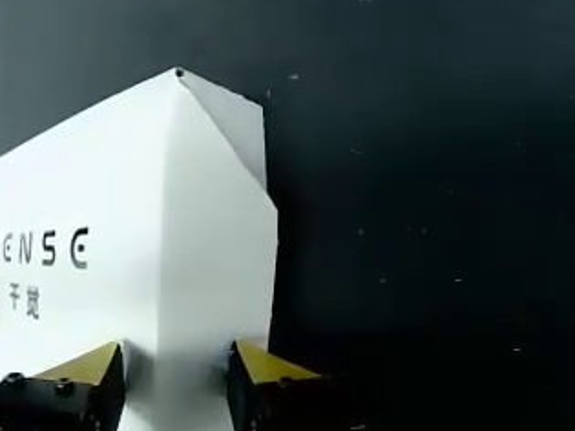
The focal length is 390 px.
The camera is separated from point (265, 395) by 8.2 centimeters.
The camera sees point (488, 315) at a depth of 9.5 centimeters.
Point (181, 408) lies at roughly 10.1 centimeters from the camera.
Measured from the camera, point (329, 189) is 12.2 centimeters away.
Relative to the camera, point (322, 110) sits at a depth of 12.4 centimeters.
Relative to the camera, point (4, 406) sits at a depth of 5.8 centimeters.
Point (50, 24) appears at a camera distance of 24.2 centimeters.
The 3D distance between point (322, 110) and point (181, 408) comes to 10.3 centimeters.
